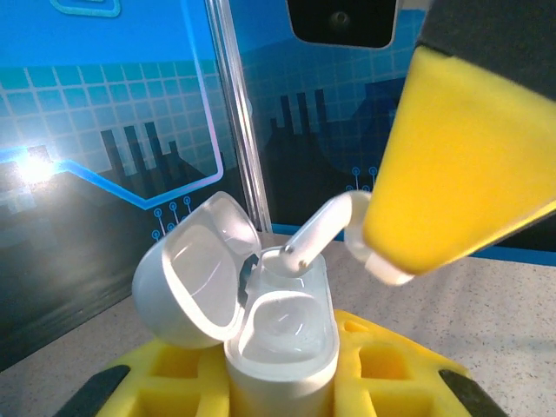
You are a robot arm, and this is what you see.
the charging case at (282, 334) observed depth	6.6 cm.
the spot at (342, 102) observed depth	66.3 cm.
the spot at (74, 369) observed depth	45.3 cm.
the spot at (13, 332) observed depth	48.6 cm.
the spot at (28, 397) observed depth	41.8 cm.
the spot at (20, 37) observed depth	48.3 cm.
